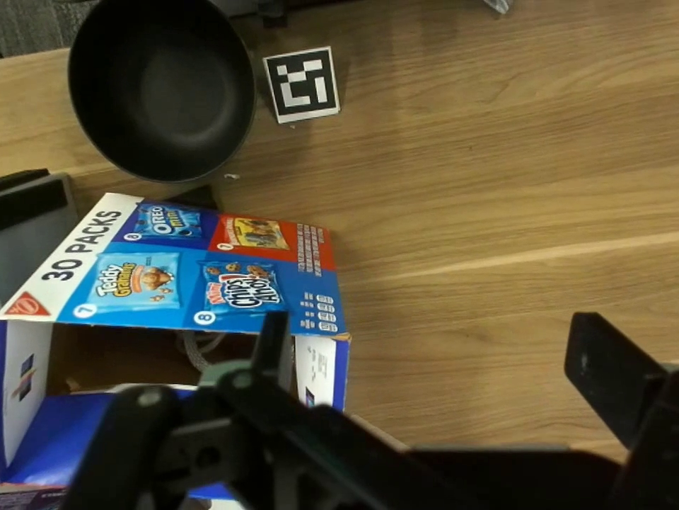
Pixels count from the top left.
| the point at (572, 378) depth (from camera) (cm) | 15.9 |
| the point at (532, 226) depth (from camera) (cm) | 57.5 |
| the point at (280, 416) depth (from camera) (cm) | 9.7 |
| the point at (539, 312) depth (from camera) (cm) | 60.9 |
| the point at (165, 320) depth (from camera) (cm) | 32.6 |
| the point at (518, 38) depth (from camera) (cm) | 51.5 |
